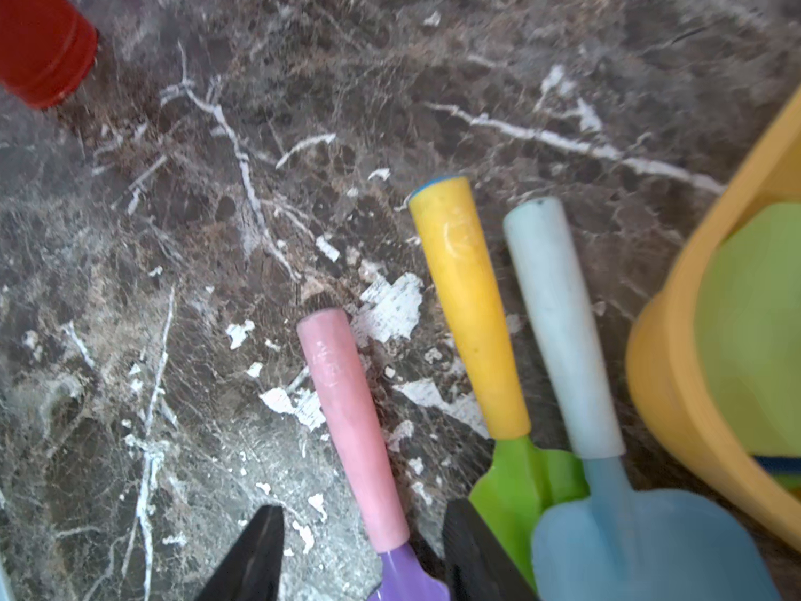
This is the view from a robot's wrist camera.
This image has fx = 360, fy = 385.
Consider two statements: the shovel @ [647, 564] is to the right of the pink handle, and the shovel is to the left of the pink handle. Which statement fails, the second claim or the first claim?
The second claim.

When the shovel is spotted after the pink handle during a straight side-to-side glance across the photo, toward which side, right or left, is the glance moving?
Right.

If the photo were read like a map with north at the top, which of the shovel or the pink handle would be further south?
The shovel.

